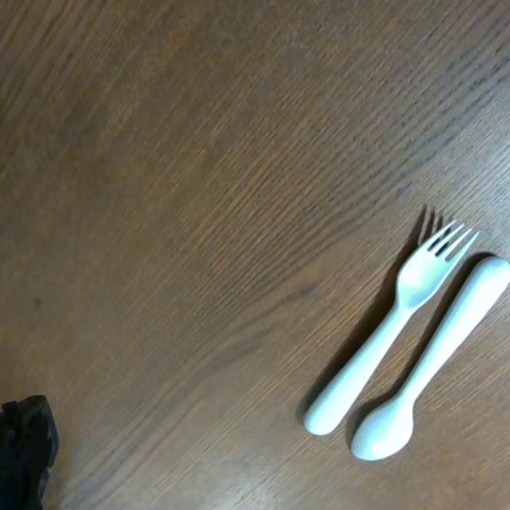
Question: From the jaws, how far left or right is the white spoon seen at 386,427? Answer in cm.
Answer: 6.8 cm right to line up with the white spoon seen at 386,427.

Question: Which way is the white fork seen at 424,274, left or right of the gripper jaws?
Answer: right

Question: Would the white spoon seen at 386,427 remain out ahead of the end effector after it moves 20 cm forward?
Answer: No.

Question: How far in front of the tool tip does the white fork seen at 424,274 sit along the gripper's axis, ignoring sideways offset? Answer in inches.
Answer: The white fork seen at 424,274 is 6.1 in ahead.

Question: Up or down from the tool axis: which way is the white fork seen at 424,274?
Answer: To aim directly at the white fork seen at 424,274, the end effector must shift, in its own frame, down.

